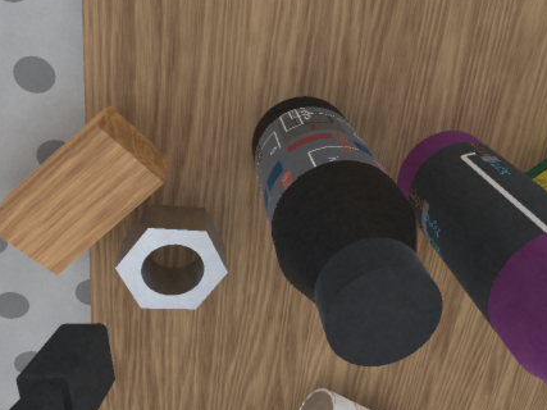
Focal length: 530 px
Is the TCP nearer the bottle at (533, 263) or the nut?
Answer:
The bottle is closer.
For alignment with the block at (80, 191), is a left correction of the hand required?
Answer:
yes
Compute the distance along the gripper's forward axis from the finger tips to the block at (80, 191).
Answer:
3.5in.
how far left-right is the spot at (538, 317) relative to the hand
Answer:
My estimate is 2.2in to the right.
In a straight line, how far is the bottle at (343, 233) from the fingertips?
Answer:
Distance is 1.5in.
